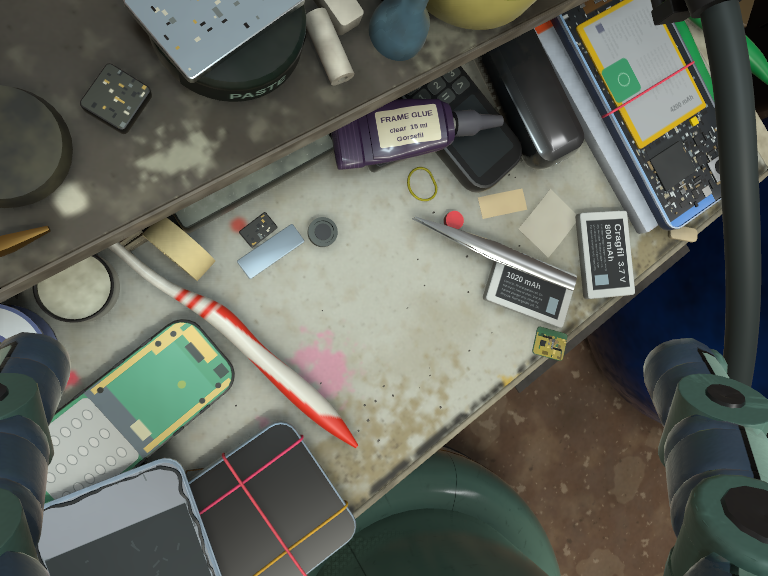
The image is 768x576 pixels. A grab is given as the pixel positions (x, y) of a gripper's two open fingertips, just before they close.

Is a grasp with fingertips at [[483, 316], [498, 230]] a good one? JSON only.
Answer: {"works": true}

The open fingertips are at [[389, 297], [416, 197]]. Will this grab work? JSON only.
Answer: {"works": false, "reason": "off_balance"}

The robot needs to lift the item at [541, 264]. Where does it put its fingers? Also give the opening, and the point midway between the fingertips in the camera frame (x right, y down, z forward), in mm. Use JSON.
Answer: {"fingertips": [[475, 317], [502, 228]], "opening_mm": 56, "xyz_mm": [62, -9, 343]}

